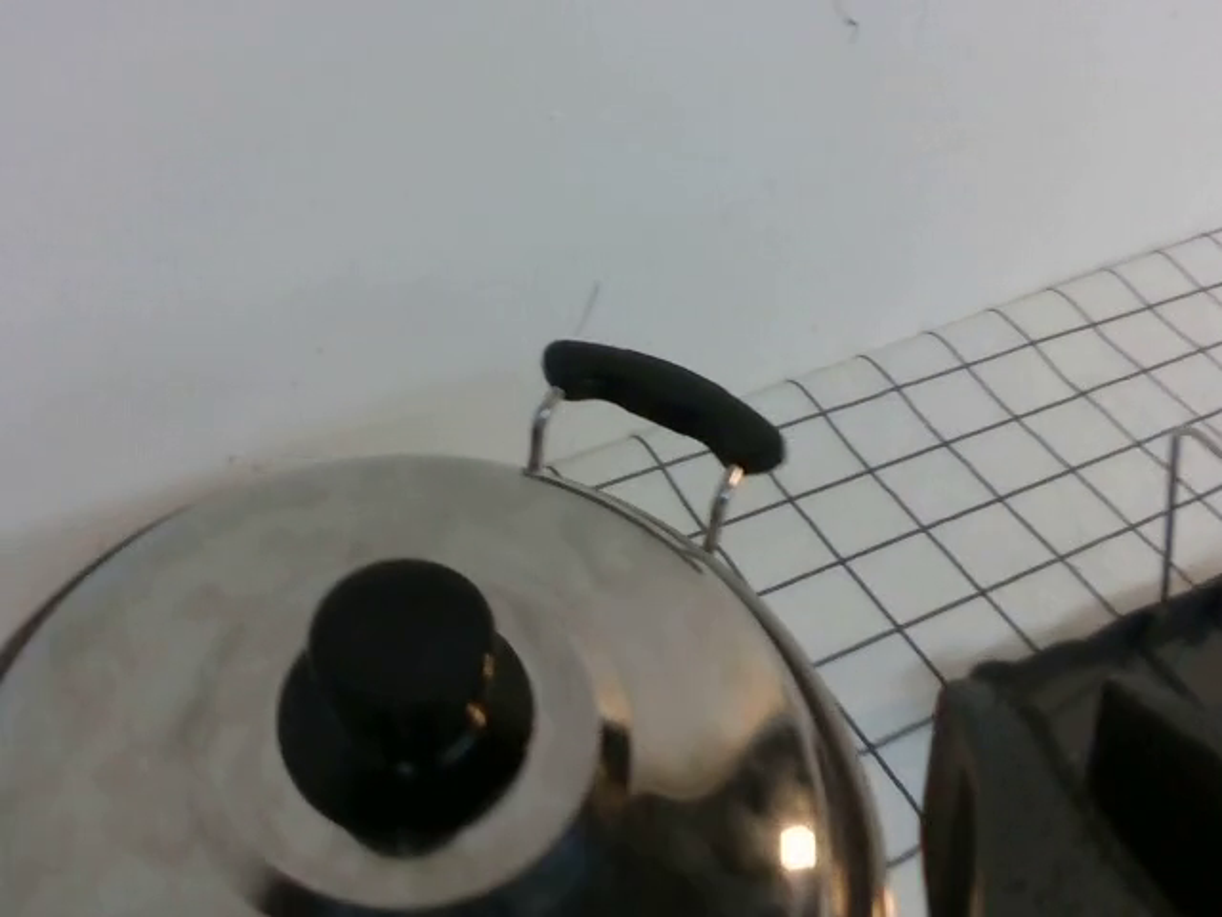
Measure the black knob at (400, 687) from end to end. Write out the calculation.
Physical size: about 4.7 cm
Edge pixels: (400, 560), (400, 767)
Apparent size = 767 - 560 = 207 px
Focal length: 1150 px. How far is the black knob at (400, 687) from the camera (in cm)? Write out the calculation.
Depth = focal length * physical size / apparent size = 1150 * 4.7 / 207 = 26.1 cm
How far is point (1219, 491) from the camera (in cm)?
62.0
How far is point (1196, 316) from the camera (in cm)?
73.7
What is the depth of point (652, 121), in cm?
44.9
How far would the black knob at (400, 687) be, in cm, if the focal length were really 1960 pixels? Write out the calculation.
Depth = focal length * physical size / apparent size = 1960 * 4.7 / 207 = 44.5 cm
